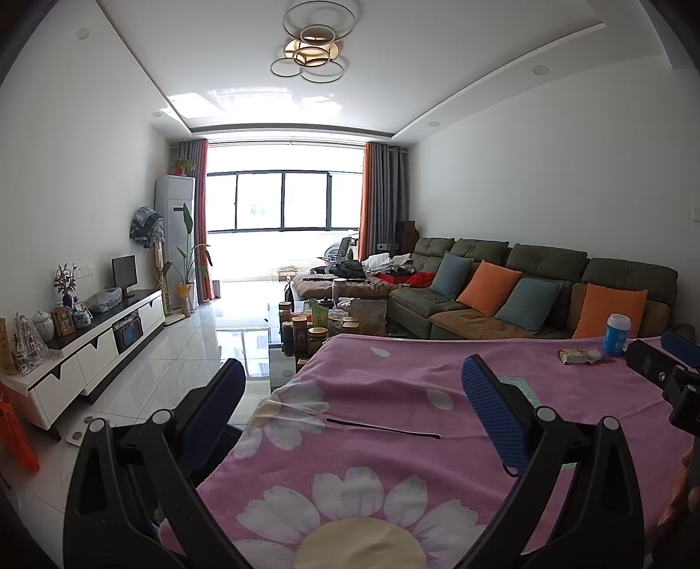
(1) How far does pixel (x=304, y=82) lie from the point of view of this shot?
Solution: 6.7 ft
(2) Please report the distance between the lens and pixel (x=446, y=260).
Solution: 7.8 ft
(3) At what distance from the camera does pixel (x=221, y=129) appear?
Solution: 9.3 ft
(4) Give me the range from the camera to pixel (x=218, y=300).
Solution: 11.6 ft
